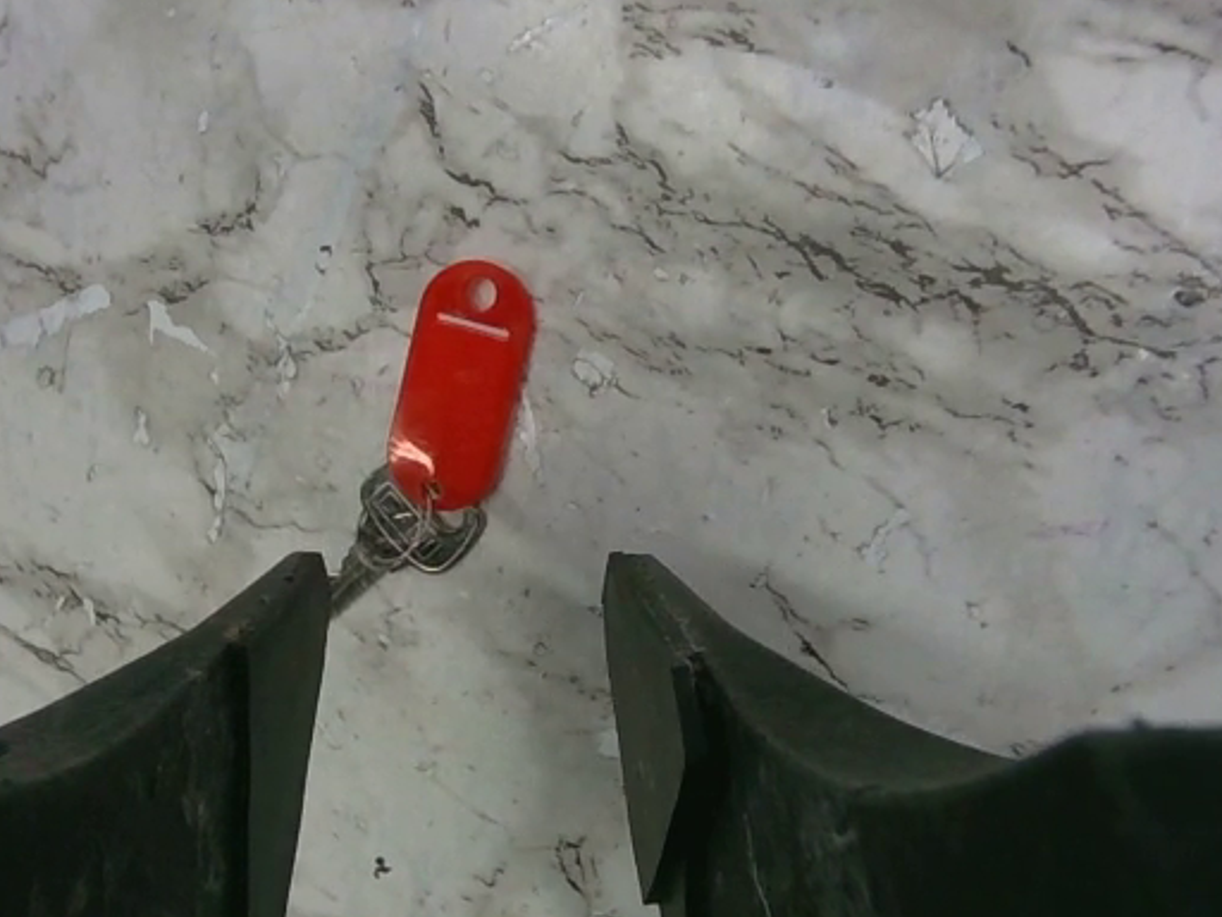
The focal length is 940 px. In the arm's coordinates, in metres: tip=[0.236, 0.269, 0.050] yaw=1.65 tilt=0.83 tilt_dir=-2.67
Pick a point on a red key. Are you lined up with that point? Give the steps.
Red key: pixel (464, 380)
Going straight down, the gripper lands at: (543, 527)
Offset right in the picture: about -0.014 m
Offset up in the picture: about 0.028 m
Picture right, in the arm's axes = (cos(yaw), sin(yaw)) = (cos(1.65), sin(1.65)) = (-0.079, 0.997)
Picture up, in the arm's axes = (-sin(yaw), cos(yaw)) = (-0.997, -0.079)
Move = offset right * picture right + offset up * picture up = -0.014 * (-0.079, 0.997) + 0.028 * (-0.997, -0.079) = (-0.027, -0.016) m
Goal = tip + move = (0.236, 0.269) + (-0.027, -0.016) = (0.209, 0.253) m
Distance to move = sqrt((-0.027)^2 + (-0.016)^2) = 0.031 m
Lined up (within 0.02 m)? 0.031 >= 0.02, so no
